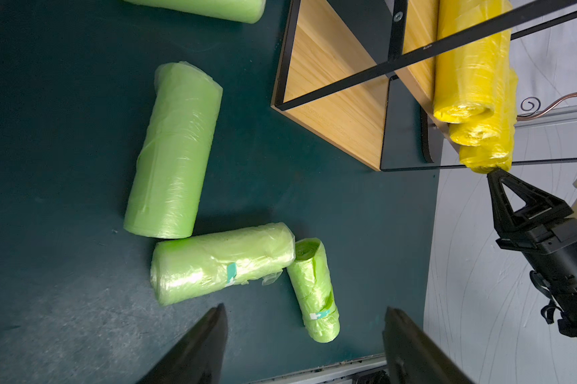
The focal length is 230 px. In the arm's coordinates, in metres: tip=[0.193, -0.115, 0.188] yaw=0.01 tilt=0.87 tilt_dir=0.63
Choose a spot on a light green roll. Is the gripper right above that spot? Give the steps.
Light green roll: pixel (201, 264)
Spot straight below the gripper: (195, 255)
Gap right in the picture ≈ 0.004 m
Gap up in the picture ≈ -0.008 m
Picture right, in the arm's axes = (cos(yaw), sin(yaw)) = (cos(0.01), sin(0.01)) = (1.000, 0.010)
Picture up, in the arm's axes = (-sin(yaw), cos(yaw)) = (-0.010, 1.000)
Move = gap right * picture right + gap up * picture up = 0.004 * (1.000, 0.010) + (-0.008) * (-0.010, 1.000) = (0.004, -0.008) m
Goal = tip + move = (0.193, -0.115) + (0.004, -0.008) = (0.197, -0.123) m
Distance to move = sqrt(0.004^2 + (-0.008)^2) = 0.009 m
Lined up (within 0.02 m)? 0.009 < 0.02, so yes
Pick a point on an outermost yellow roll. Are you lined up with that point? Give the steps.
Outermost yellow roll: pixel (467, 67)
Spot straight below the gripper: (195, 255)
Gap right in the picture ≈ 0.165 m
Gap up in the picture ≈ 0.149 m
Picture right, in the arm's axes = (cos(yaw), sin(yaw)) = (cos(0.01), sin(0.01)) = (1.000, 0.010)
Picture up, in the arm's axes = (-sin(yaw), cos(yaw)) = (-0.010, 1.000)
Move = gap right * picture right + gap up * picture up = 0.165 * (1.000, 0.010) + 0.149 * (-0.010, 1.000) = (0.164, 0.151) m
Goal = tip + move = (0.193, -0.115) + (0.164, 0.151) = (0.357, 0.036) m
Distance to move = sqrt(0.164^2 + 0.151^2) = 0.223 m
Lined up (within 0.02 m)? 0.223 >= 0.02, so no
